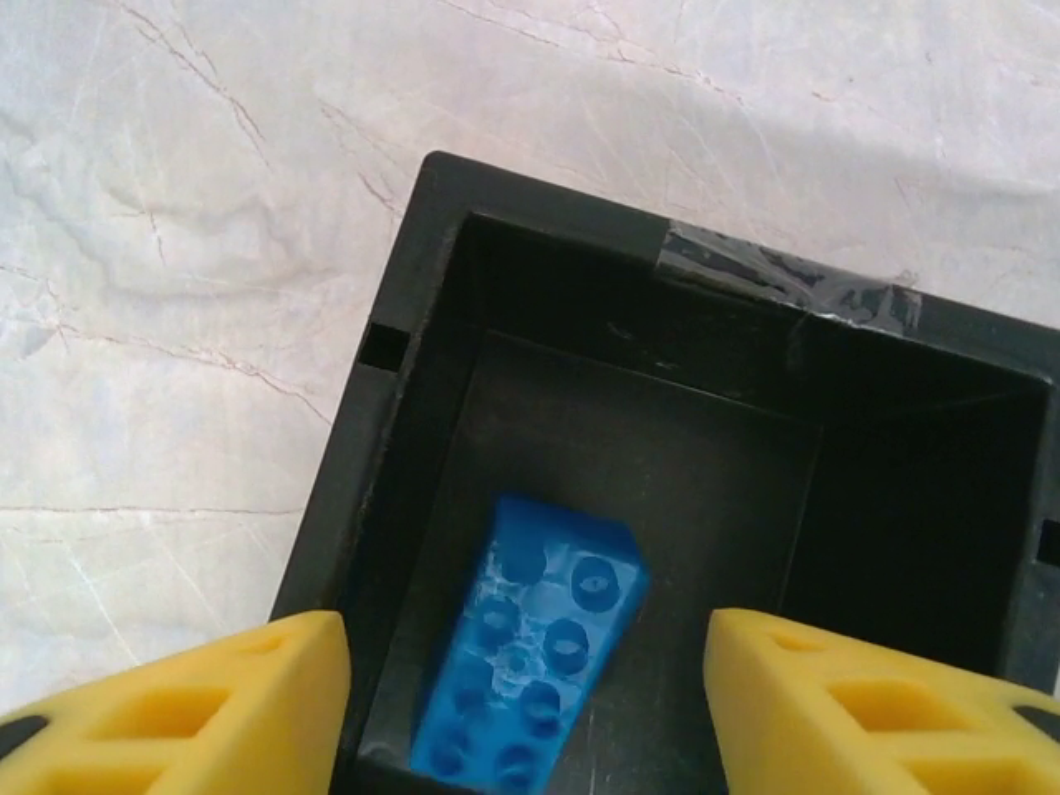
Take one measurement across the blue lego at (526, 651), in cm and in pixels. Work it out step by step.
Physical span ≈ 3.2 cm
Edges: (456, 626), (599, 678)
Span in pixels = √((599 - 456)² + (678 - 626)²) = 152 px
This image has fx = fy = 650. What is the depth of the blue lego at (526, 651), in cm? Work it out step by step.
Depth = focal length × physical span / span in pixels = 650 × 3.2 / 152 = 13.7 cm
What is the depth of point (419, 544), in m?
0.17
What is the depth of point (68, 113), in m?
0.19
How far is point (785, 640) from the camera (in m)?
0.08
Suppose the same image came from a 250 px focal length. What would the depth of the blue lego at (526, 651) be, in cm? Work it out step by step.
Depth = focal length × physical span / span in pixels = 250 × 3.2 / 152 = 5.3 cm
